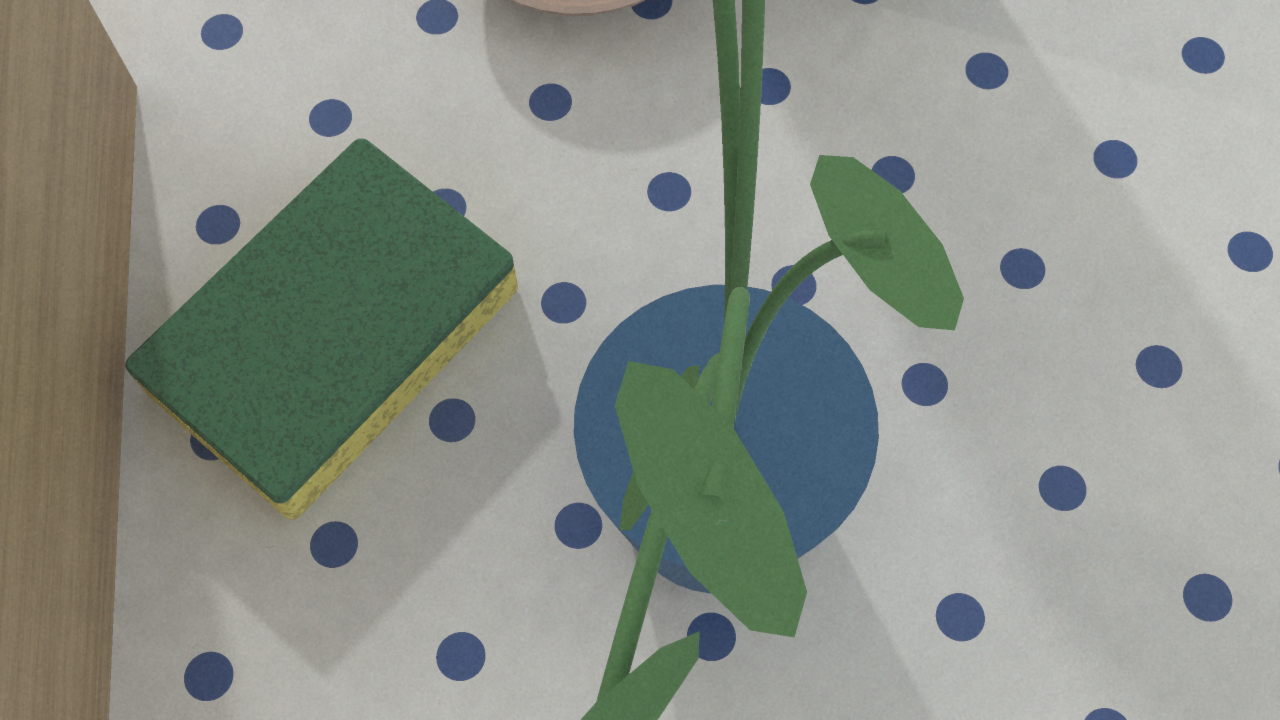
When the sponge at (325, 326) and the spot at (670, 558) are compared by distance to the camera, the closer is the spot at (670, 558).
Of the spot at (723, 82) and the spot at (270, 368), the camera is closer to the spot at (723, 82).
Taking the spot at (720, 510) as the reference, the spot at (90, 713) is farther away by 9 inches.
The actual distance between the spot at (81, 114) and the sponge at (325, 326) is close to 4 inches.
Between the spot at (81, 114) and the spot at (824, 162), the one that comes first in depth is the spot at (824, 162).
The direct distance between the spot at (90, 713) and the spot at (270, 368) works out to 5 inches.
